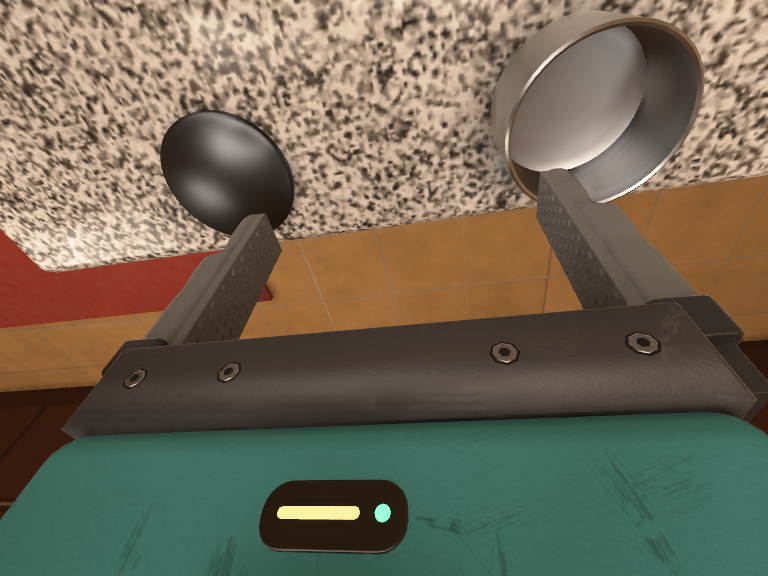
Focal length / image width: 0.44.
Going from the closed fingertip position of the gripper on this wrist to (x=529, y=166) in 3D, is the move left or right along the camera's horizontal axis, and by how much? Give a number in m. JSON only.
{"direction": "right", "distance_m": 0.122}

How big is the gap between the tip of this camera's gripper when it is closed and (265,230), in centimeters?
5.6

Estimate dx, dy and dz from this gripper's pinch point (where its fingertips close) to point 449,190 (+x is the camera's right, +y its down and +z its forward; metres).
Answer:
(0.056, -0.062, 0.188)

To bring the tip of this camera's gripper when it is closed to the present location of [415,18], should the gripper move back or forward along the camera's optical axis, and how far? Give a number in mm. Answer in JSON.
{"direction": "forward", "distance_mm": 105}

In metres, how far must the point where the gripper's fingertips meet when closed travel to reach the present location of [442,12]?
0.196

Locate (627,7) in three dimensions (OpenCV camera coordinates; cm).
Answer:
(16.6, -19.1, 24.3)

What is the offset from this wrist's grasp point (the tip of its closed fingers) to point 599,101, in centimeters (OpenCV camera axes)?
(16.2, -11.5, 12.8)

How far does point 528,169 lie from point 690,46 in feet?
0.409

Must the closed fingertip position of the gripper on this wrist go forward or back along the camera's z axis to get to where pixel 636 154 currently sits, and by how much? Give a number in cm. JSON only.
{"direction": "forward", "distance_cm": 11.7}

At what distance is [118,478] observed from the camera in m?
0.054

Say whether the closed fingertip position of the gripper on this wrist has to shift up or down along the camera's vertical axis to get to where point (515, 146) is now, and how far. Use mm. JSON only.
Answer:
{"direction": "up", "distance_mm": 90}

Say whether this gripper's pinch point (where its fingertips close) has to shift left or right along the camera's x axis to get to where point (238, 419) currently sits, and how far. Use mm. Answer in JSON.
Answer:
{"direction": "left", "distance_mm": 30}

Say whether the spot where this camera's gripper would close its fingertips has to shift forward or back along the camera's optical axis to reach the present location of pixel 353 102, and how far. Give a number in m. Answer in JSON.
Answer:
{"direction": "forward", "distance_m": 0.144}

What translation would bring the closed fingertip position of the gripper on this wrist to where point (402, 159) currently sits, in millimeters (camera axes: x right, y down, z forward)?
(11, -85, 172)

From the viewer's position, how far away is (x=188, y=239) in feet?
1.294

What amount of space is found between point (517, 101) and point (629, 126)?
127 mm

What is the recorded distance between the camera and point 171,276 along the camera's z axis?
4.755ft

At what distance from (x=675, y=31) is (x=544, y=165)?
12.2 cm

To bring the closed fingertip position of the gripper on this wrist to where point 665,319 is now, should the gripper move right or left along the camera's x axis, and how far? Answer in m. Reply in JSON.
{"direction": "right", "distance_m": 0.040}

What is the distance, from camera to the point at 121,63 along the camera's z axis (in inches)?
11.24
